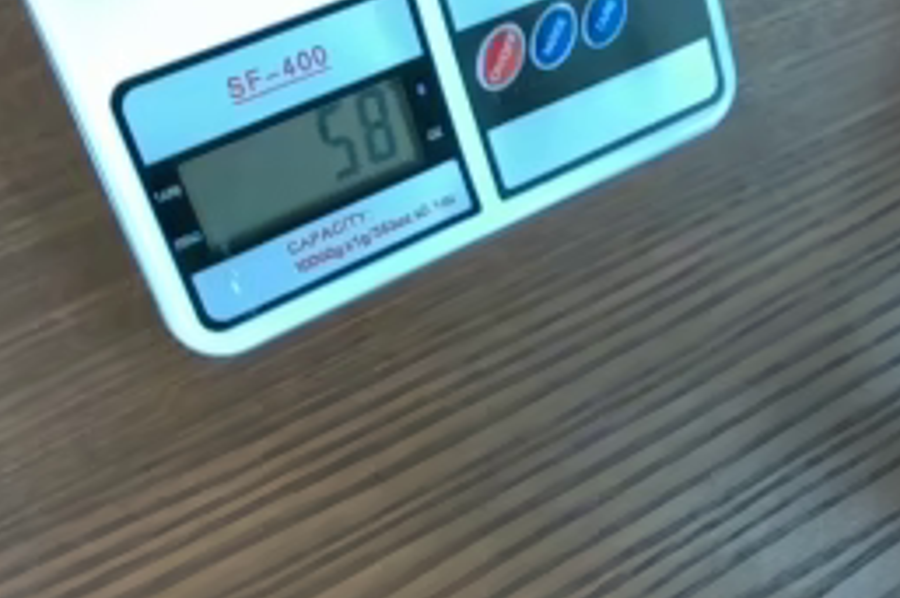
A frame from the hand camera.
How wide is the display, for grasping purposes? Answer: 2.0 cm
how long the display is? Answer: 4.9 cm
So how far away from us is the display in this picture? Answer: 23.7 cm
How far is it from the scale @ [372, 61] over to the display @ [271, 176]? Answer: 3.3 cm
